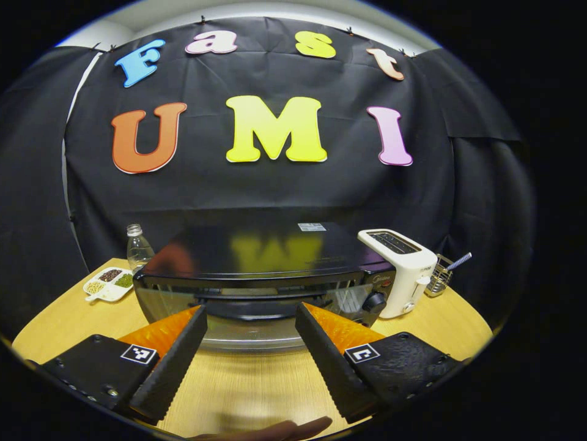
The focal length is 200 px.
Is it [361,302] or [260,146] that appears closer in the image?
[361,302]

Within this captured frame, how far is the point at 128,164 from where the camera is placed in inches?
18.44

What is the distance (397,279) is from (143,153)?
80.0 cm

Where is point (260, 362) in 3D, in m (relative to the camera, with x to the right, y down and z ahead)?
(-0.037, 0.253, 0.229)

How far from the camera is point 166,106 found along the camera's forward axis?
1.521 feet

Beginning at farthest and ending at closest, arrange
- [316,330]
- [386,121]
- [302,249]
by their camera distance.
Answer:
[386,121]
[302,249]
[316,330]

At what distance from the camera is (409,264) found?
0.283 meters

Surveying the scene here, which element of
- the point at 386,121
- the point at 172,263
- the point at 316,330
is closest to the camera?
the point at 316,330

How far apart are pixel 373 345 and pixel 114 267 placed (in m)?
0.631

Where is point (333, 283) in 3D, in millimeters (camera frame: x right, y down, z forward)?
(46, 76, 201)

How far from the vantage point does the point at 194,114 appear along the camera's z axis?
503 mm

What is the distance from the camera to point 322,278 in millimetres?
194

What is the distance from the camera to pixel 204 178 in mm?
558

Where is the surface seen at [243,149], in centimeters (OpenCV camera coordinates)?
(-15.1, -25.9, 56.9)

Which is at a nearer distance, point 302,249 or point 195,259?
point 195,259

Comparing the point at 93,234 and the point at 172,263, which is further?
the point at 93,234

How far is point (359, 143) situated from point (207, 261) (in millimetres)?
666

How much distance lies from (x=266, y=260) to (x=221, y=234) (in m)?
0.135

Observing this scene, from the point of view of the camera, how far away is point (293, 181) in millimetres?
632

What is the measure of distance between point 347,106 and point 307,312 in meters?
0.791

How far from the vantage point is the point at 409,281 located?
11.18 inches

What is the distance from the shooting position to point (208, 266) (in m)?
0.195

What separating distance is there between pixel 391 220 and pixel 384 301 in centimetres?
59.6
